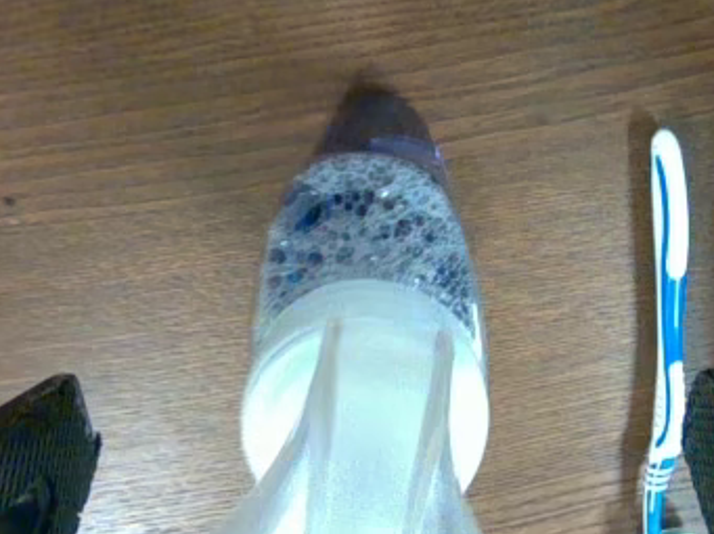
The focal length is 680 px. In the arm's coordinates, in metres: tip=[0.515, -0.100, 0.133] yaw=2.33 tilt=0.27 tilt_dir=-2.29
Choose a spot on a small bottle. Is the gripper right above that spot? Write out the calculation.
Small bottle: pixel (363, 415)
Spot straight below the gripper: (388, 402)
Error right in the picture ≈ -0.003 m
Error up in the picture ≈ -0.002 m
Picture right, in the arm's axes = (cos(yaw), sin(yaw)) = (cos(2.33), sin(2.33)) = (-0.688, 0.725)
Picture up, in the arm's axes = (-sin(yaw), cos(yaw)) = (-0.725, -0.688)
Move = error right × picture right + error up × picture up = -0.003 × (-0.688, 0.725) + (-0.002) × (-0.725, -0.688) = (0.004, -0.001) m
Goal = tip + move = (0.515, -0.100) + (0.004, -0.001) = (0.519, -0.101) m
Distance to move = √(0.004² + (-0.001)²) = 0.004 m
Lined up (within 0.02 m)? 0.004 < 0.02, so yes
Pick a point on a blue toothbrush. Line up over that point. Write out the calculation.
Blue toothbrush: pixel (666, 153)
Spot straight below the gripper: (388, 402)
Error right in the picture ≈ 0.084 m
Error up in the picture ≈ 0.016 m
Picture right, in the arm's axes = (cos(yaw), sin(yaw)) = (cos(2.33), sin(2.33)) = (-0.688, 0.725)
Picture up, in the arm's axes = (-sin(yaw), cos(yaw)) = (-0.725, -0.688)
Move = error right × picture right + error up × picture up = 0.084 × (-0.688, 0.725) + 0.016 × (-0.725, -0.688) = (-0.069, 0.050) m
Goal = tip + move = (0.515, -0.100) + (-0.069, 0.050) = (0.446, -0.050) m
Distance to move = √((-0.069)² + 0.050²) = 0.085 m
Lined up already (within 0.02 m)? 0.085 ≥ 0.02, so no
